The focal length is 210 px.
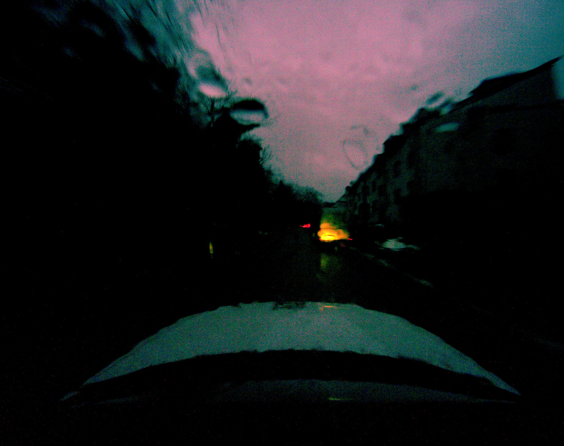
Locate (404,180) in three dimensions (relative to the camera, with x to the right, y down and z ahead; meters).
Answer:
(11.08, -3.81, 19.72)

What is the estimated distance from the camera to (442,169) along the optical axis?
16691 mm

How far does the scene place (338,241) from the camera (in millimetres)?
12809

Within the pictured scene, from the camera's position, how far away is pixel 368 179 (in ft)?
104

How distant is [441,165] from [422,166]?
56.9 inches

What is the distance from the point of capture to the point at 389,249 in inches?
467

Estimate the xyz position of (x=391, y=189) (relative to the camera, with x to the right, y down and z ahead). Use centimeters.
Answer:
(1146, -343, 2300)

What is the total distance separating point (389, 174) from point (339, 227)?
14582 mm

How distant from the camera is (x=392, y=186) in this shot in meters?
22.5

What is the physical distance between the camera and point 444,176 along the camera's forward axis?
16.6 m

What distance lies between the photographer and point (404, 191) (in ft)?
64.7

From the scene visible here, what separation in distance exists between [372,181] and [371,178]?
67cm

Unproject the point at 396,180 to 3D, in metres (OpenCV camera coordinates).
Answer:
(11.28, -4.12, 21.48)

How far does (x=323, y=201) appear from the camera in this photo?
13042 mm

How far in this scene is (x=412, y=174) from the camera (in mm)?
18273
